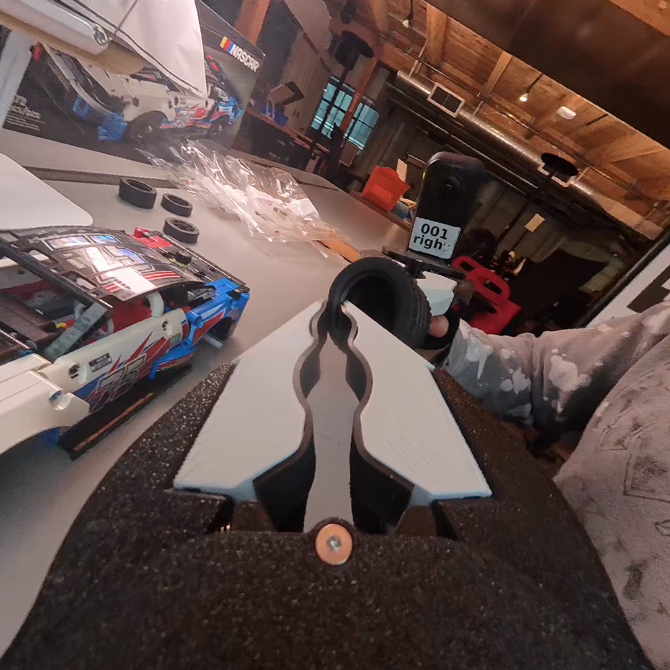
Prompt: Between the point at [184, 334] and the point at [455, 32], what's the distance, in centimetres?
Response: 693.3 cm

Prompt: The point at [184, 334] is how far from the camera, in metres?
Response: 0.235 m

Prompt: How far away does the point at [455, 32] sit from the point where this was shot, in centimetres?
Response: 499.8 cm

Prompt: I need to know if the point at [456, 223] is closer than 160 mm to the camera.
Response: no

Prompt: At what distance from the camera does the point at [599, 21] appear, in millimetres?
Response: 2893 mm

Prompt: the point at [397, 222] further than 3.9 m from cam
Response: no

